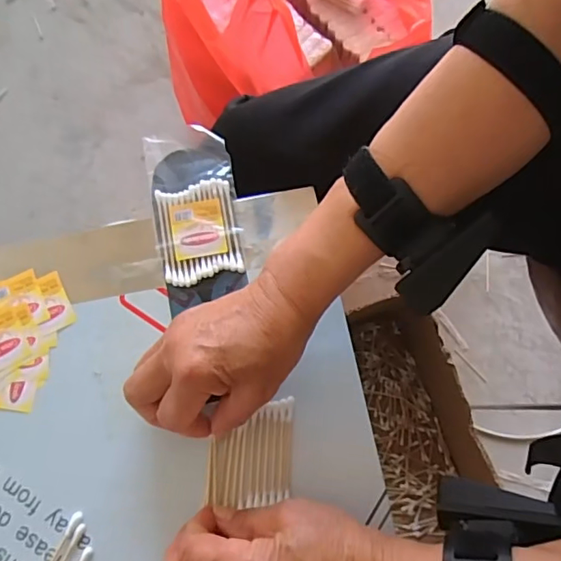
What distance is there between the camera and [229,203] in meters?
0.40

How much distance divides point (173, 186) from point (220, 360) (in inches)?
6.43

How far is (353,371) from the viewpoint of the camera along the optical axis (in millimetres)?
374

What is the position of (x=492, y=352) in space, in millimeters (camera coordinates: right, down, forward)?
(335, 114, 818)

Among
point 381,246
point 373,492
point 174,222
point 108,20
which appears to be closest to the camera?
point 381,246

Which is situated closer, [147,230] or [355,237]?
[355,237]

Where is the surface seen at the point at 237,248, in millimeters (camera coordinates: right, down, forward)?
(-33, -24, 389)

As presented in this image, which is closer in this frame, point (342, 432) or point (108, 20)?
point (342, 432)

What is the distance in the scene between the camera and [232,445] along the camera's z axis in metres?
0.35

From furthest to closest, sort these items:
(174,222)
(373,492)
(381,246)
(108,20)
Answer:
(108,20)
(174,222)
(373,492)
(381,246)

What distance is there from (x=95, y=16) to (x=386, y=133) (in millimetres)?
911

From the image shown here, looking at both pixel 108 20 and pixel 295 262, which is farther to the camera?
pixel 108 20

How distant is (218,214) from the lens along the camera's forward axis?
0.39 metres

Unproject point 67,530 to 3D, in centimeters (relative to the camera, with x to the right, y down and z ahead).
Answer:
(-14.2, 16.7, 34.5)

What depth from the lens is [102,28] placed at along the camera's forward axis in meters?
0.98

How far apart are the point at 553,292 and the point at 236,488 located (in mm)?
290

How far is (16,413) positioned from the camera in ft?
1.20

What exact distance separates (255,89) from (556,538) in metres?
0.56

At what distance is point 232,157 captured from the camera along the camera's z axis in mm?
405

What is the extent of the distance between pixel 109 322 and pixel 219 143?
0.529 feet

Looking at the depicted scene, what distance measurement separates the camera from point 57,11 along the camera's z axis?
0.99m

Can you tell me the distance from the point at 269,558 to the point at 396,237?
194 mm

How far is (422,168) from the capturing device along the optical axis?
0.28m
